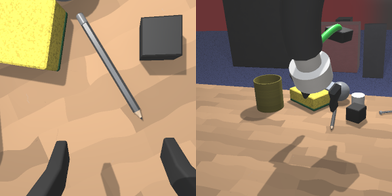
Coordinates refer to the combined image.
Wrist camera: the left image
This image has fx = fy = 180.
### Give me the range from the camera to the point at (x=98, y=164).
221 millimeters

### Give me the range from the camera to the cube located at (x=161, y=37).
159 millimeters

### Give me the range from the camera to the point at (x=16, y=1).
179 millimeters

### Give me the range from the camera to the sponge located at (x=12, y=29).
183 millimeters

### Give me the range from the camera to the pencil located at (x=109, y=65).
198 millimeters

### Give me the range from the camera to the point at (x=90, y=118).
217 millimeters

